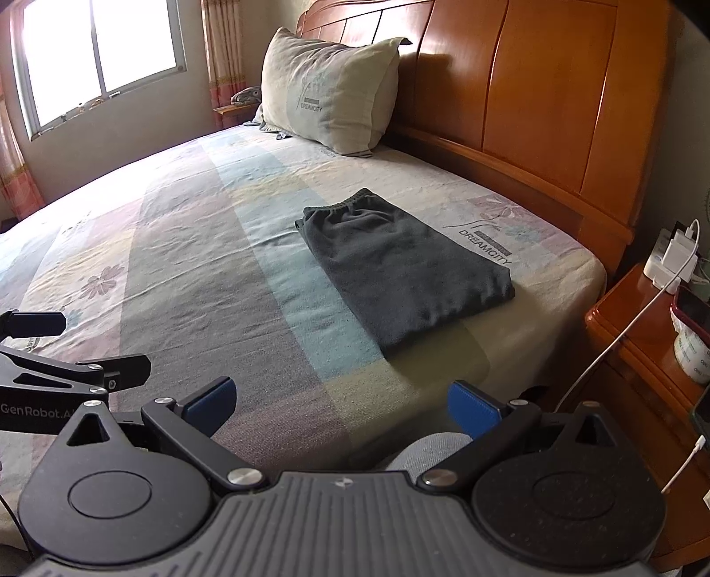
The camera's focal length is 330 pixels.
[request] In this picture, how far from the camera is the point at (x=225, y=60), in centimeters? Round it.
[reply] around 184 centimeters
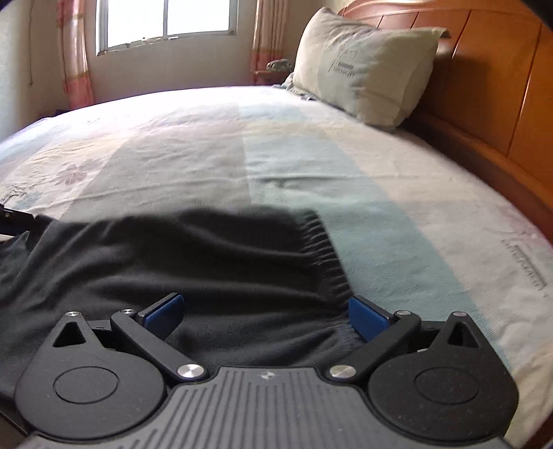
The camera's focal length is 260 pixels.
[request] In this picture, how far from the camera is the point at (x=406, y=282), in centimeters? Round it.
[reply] around 18 centimeters
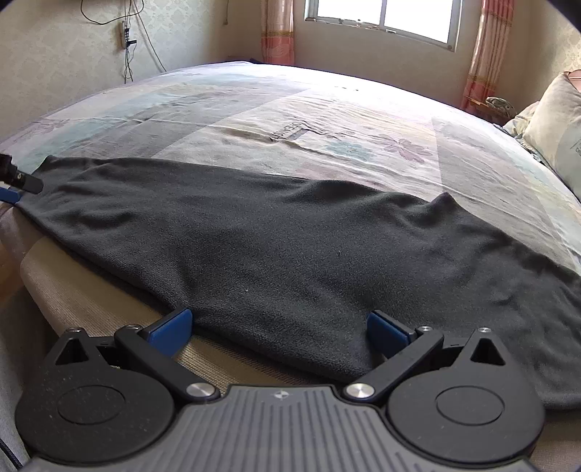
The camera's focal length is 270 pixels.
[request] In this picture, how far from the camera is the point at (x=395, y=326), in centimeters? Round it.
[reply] around 11 centimeters
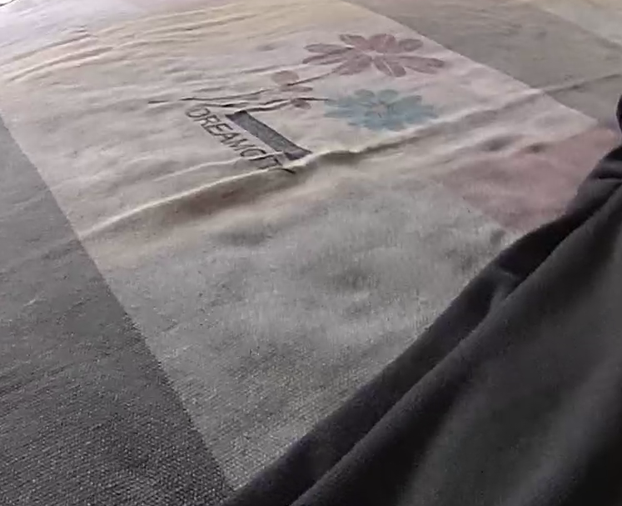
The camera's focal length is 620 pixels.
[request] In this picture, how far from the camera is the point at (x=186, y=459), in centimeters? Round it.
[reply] around 17 centimeters
